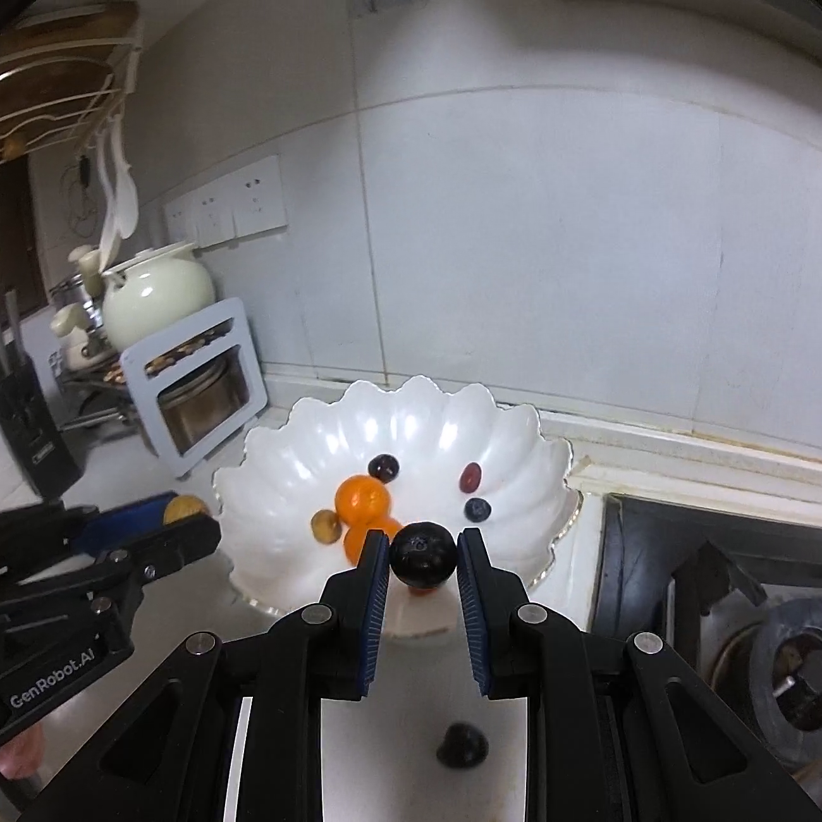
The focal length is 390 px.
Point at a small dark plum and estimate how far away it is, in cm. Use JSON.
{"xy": [422, 552], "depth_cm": 11.6}
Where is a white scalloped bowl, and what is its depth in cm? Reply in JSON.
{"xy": [291, 472], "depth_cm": 34.9}
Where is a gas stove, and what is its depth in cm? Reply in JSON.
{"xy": [731, 592], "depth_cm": 18.0}
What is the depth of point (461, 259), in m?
0.34
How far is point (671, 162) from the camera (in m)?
0.21
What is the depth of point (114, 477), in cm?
41.7
